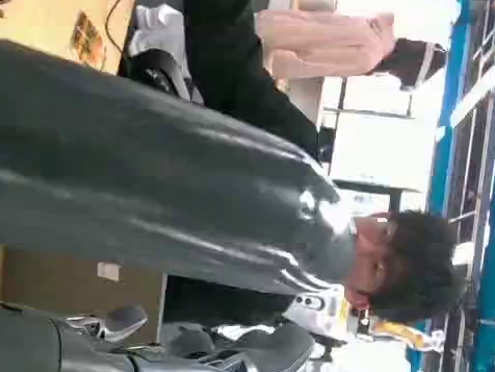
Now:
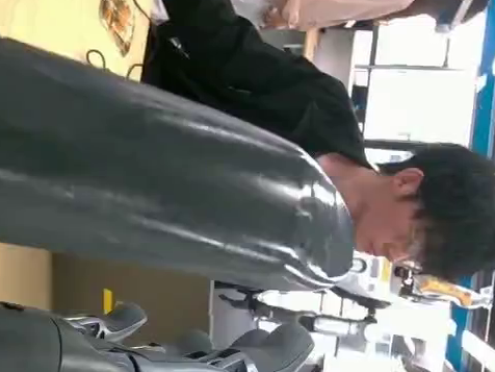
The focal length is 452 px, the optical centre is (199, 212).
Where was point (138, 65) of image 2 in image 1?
hidden
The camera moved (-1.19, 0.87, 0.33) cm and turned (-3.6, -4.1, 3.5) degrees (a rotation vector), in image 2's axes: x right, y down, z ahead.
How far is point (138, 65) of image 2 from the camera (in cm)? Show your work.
In image 1: hidden, so can't triangulate
Depth ≈ 72.7 cm
